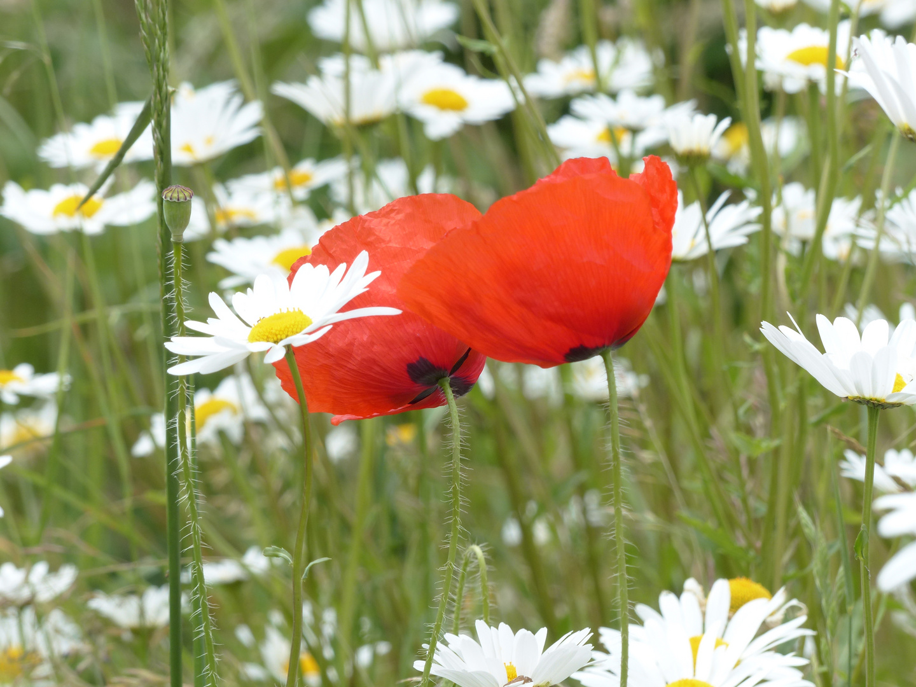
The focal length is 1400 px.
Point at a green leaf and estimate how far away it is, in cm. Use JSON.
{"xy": [122, 149], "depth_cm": 37.3}
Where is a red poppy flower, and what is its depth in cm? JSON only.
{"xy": [554, 266], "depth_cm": 32.6}
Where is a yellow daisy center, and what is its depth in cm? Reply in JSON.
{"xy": [278, 326], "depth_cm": 32.8}
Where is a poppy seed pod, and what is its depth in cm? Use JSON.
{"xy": [177, 210], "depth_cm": 32.9}
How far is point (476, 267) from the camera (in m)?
0.325
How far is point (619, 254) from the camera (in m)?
0.327
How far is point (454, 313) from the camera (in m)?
0.329
